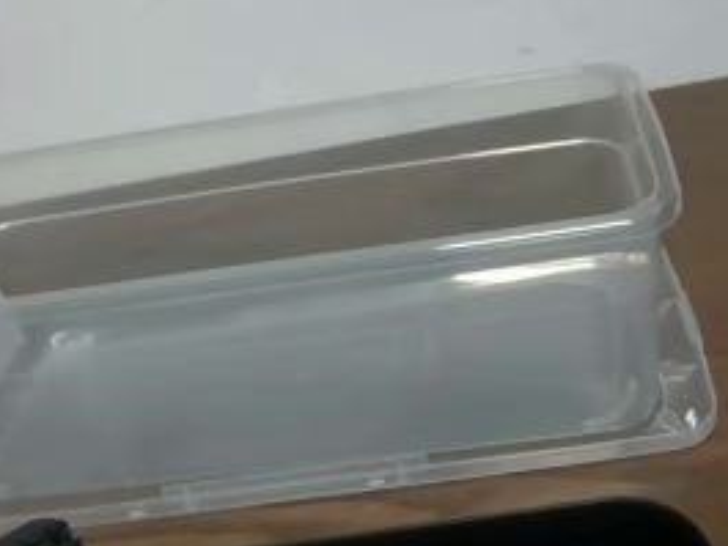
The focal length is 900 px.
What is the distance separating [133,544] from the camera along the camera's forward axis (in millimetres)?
347

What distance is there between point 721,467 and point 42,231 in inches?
12.43

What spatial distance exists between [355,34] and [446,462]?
0.34m

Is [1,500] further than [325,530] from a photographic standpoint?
Yes

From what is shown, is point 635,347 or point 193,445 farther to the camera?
point 193,445

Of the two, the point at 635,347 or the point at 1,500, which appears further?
the point at 1,500

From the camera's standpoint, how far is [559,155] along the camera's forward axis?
15.02 inches

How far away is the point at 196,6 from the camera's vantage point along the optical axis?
58.3 cm

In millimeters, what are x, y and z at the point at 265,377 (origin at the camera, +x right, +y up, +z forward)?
(-34, -37, 328)

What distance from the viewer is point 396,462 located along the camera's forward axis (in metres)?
0.34

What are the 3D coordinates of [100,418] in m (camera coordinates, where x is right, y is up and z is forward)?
(-0.097, -0.054, 0.350)

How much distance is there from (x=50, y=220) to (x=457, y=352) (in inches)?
8.58

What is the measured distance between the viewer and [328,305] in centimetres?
29.4

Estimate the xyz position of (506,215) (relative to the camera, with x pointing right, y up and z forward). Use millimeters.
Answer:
(66, 26, 404)

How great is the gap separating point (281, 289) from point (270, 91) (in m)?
0.35

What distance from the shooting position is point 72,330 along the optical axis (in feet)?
1.03

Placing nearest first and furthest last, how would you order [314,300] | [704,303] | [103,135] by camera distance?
[314,300], [704,303], [103,135]

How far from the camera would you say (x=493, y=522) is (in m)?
0.25

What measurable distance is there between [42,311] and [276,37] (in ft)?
1.09

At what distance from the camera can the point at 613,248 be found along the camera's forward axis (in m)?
0.27

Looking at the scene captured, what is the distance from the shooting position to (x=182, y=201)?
1.386 ft

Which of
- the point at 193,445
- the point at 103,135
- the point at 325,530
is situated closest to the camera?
the point at 325,530

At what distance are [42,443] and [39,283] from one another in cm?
10.6
